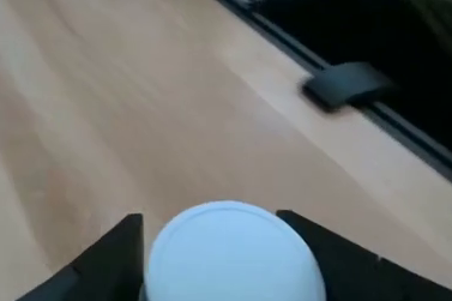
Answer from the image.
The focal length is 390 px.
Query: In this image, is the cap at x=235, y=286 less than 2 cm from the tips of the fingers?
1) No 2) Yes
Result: 1)
